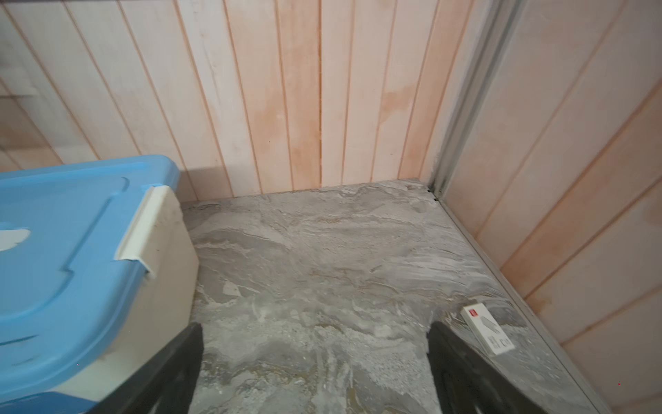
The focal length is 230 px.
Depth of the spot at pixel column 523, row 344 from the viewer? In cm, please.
About 30.0 centimetres.
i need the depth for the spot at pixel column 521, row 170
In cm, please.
About 37.6 centimetres.
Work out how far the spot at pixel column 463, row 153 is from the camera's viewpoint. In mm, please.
About 488 millimetres.
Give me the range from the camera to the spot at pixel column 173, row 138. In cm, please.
About 43.3 centimetres.
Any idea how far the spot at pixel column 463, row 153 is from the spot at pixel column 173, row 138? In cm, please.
About 58.3 centimetres.
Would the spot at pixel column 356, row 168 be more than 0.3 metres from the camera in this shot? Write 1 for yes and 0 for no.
1
